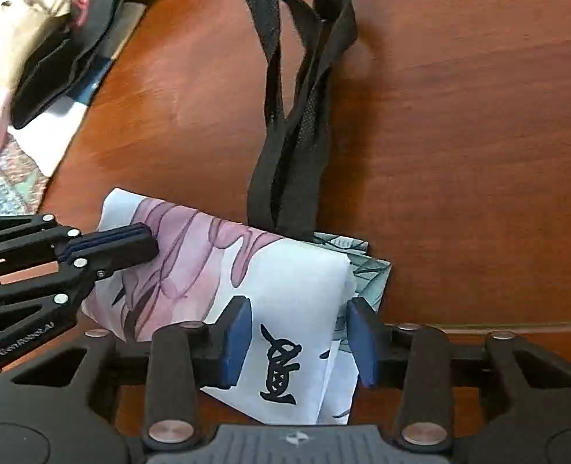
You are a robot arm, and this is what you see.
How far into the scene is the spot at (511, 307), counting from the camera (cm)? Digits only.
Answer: 15
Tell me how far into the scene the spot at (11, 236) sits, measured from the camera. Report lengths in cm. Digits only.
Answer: 23
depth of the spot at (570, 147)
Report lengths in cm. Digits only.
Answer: 15
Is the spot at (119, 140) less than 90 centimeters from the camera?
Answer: yes
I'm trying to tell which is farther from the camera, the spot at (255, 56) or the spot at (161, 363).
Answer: spot at (255, 56)
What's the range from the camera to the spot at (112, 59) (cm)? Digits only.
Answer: 42
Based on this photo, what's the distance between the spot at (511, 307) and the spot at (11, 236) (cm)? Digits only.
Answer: 28
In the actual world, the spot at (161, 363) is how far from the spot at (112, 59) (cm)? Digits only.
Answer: 43
